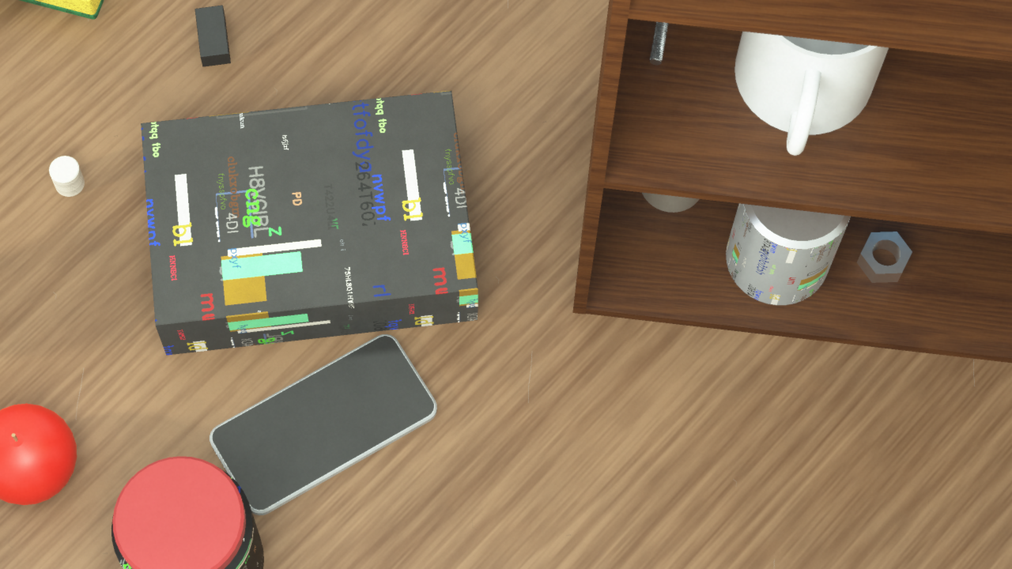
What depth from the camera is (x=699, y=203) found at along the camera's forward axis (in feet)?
5.11

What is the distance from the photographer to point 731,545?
1472mm

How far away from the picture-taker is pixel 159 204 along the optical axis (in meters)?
1.50

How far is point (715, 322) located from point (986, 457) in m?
0.21

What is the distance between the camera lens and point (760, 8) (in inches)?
44.53

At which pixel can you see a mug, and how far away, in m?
(806, 82), 1.259 m

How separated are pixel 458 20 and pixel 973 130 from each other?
0.44 metres

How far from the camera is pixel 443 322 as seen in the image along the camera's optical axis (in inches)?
60.02

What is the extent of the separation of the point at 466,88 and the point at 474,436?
0.27 m

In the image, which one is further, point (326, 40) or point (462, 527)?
point (326, 40)

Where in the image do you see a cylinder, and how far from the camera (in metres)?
(66,175), 1.540 metres

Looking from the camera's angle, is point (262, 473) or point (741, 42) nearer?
point (741, 42)

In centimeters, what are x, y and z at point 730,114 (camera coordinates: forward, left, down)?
(134.7, -14.0, -10.6)

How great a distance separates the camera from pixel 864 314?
1.53 m

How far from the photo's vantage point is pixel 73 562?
145.9 cm

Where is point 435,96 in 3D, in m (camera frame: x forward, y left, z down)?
(1.530, 0.050, -0.134)

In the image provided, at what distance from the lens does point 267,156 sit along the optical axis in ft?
4.96

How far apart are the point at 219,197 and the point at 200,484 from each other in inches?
9.03

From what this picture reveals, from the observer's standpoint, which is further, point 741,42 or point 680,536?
point 680,536
